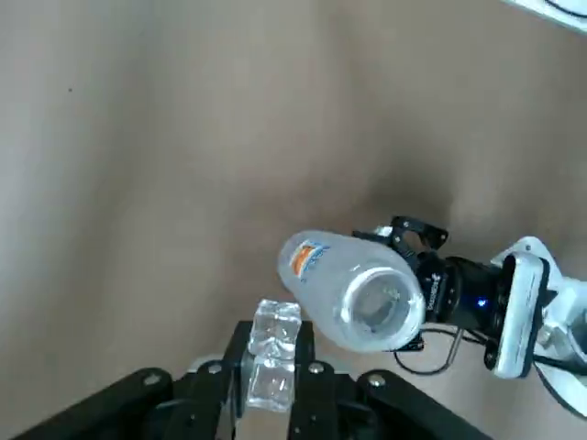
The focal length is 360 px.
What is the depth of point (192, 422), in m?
0.08
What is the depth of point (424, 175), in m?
0.51
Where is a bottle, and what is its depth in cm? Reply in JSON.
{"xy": [353, 291], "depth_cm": 25.1}
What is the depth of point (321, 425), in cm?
7.7
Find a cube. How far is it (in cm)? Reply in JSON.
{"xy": [271, 353], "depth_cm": 13.8}
